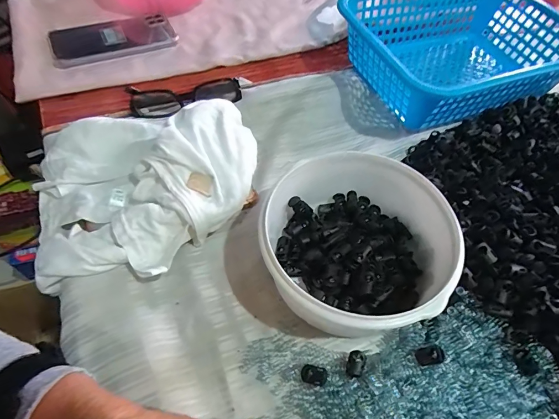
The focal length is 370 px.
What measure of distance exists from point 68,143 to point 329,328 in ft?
1.12

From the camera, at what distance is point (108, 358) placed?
293 millimetres

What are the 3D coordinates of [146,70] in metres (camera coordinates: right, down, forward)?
(-0.186, -0.194, 0.535)

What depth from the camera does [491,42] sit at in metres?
0.58

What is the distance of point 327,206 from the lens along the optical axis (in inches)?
15.08

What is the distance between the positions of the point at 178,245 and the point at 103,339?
0.10m

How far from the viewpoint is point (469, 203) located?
0.35 metres

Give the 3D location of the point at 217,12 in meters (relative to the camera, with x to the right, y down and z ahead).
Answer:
(-0.106, -0.336, 0.654)

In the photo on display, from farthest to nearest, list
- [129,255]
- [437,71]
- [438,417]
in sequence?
[437,71], [129,255], [438,417]

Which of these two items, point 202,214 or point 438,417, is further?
point 202,214

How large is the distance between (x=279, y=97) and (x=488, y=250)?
0.30 metres

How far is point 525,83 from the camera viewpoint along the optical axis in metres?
0.44

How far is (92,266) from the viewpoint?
327mm

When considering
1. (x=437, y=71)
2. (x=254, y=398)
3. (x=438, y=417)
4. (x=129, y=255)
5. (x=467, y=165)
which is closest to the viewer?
(x=438, y=417)

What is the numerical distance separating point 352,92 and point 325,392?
369 millimetres

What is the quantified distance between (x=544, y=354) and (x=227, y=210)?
28.8cm

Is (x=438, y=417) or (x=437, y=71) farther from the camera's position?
(x=437, y=71)

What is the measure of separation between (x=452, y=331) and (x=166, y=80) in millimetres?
466

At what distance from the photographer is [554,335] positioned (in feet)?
0.89

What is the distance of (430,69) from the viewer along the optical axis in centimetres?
53.7

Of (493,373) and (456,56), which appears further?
(456,56)

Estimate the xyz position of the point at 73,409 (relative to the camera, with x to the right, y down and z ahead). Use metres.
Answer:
(-0.112, 0.109, 0.200)

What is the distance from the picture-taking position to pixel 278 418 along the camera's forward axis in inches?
10.88
